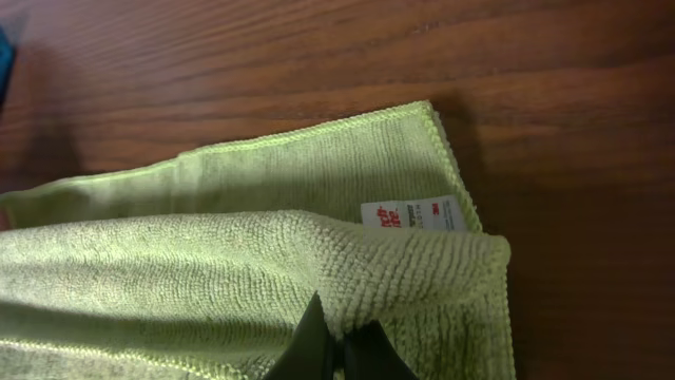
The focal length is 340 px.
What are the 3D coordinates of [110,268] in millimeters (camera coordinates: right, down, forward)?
(-114, 41, 173)

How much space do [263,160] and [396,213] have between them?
0.235 feet

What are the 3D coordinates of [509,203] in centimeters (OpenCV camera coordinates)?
(6.0, 0.5, 11.7)

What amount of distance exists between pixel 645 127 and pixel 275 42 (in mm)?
158

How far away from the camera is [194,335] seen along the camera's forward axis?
0.501 feet

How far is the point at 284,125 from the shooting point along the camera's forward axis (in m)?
0.165

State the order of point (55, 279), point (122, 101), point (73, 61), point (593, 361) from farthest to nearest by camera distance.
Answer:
point (73, 61), point (122, 101), point (55, 279), point (593, 361)

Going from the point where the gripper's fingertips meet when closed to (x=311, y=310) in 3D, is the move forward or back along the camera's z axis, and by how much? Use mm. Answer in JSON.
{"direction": "back", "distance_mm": 17}

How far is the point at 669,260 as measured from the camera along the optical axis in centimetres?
9.7

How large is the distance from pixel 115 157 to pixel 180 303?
0.120 metres

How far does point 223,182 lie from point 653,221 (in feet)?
0.547

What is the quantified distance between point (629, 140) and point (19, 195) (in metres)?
0.337

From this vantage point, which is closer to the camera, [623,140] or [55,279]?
[623,140]

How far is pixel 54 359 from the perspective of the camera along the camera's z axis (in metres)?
0.189

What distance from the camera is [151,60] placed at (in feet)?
0.734

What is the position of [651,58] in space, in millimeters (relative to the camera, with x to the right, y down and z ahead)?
(100, -41, 108)

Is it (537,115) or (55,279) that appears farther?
(55,279)

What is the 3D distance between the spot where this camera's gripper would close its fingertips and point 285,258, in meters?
0.036

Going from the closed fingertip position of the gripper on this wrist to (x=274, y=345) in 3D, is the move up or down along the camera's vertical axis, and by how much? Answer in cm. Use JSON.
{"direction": "down", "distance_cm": 2.8}

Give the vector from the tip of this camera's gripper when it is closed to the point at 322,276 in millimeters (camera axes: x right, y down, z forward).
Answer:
(-3, -13, -9)

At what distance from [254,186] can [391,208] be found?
2.73 inches

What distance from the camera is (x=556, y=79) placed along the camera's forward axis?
0.118 meters

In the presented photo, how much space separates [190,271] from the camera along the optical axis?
154 millimetres

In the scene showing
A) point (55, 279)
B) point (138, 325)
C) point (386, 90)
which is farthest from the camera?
point (55, 279)

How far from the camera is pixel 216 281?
14.7 cm

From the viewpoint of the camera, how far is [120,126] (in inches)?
8.81

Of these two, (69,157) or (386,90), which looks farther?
(69,157)
